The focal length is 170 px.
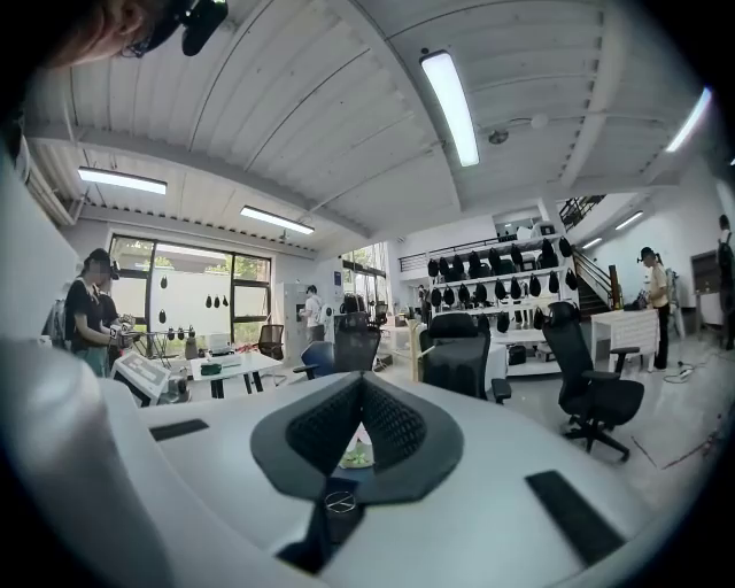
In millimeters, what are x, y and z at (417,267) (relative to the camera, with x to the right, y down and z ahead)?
(1620, -726, 5224)

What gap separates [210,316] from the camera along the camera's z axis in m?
2.90

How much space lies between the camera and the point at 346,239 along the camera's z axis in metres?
4.03

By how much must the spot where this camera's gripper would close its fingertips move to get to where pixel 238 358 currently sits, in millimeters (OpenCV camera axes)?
(-1081, 536, 1134)

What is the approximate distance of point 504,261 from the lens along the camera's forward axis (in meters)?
1.94

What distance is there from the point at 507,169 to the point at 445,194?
101.2cm

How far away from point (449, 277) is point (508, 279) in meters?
0.79

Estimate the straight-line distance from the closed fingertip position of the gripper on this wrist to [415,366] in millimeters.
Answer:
466

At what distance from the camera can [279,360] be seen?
2782 mm

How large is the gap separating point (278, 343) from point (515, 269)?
150.58 inches

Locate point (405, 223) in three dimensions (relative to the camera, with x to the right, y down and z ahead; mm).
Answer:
(807, -1328, 3261)

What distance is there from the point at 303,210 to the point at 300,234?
4.439 ft

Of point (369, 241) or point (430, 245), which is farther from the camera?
point (430, 245)

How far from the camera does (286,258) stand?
163.32 inches

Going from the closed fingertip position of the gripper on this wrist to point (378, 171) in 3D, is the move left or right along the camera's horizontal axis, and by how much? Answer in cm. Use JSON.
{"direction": "right", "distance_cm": 17.7}

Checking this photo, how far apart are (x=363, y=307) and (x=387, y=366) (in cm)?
234.1

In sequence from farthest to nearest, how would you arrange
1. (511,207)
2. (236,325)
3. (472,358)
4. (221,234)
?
(236,325)
(221,234)
(511,207)
(472,358)

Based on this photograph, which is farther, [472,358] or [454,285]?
[454,285]

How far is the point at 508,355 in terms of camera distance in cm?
147.0

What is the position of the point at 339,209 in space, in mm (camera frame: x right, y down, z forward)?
(-443, -1390, 2808)

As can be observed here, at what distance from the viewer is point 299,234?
360.1 centimetres

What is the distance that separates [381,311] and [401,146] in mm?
4259

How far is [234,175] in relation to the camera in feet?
5.05

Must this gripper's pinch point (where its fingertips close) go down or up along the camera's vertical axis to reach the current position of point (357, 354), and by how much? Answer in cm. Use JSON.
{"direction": "down", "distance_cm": 48.9}

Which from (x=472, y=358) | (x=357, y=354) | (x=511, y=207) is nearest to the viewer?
(x=472, y=358)

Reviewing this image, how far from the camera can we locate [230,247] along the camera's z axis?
10.412ft

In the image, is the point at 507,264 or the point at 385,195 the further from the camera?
the point at 385,195
